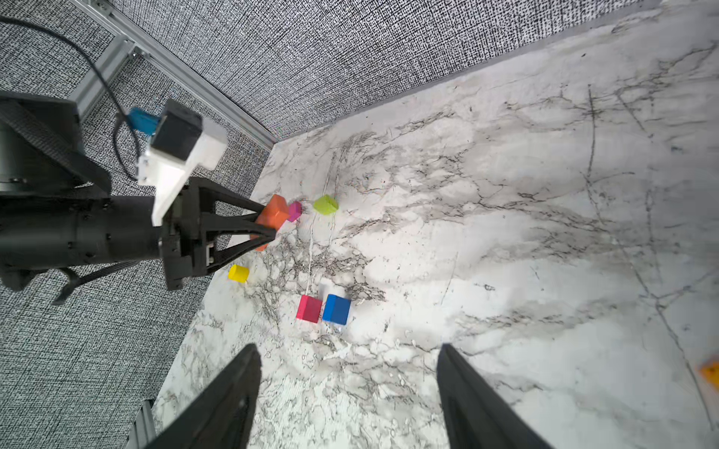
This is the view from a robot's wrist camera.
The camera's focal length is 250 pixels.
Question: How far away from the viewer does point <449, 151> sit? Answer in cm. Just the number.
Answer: 32.7

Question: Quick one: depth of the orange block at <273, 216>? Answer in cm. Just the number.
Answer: 27.4

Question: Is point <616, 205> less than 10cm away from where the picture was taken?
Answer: No.

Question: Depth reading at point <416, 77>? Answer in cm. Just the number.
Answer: 44.9

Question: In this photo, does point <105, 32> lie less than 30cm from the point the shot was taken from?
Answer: No.

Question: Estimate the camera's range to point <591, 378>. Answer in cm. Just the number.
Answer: 17.0

